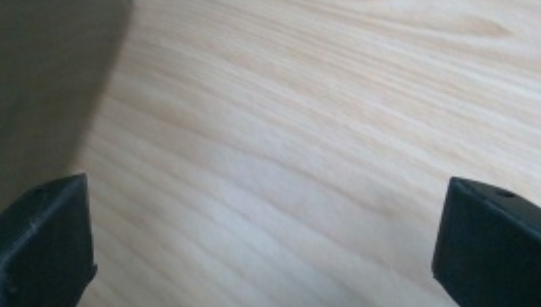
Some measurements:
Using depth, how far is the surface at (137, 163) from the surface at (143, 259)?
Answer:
Estimated: 1.4 inches.
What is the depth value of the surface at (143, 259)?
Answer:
5.1 inches or so.
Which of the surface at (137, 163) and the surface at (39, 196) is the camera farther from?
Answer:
the surface at (137, 163)
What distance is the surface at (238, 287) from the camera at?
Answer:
Close to 4.9 inches.
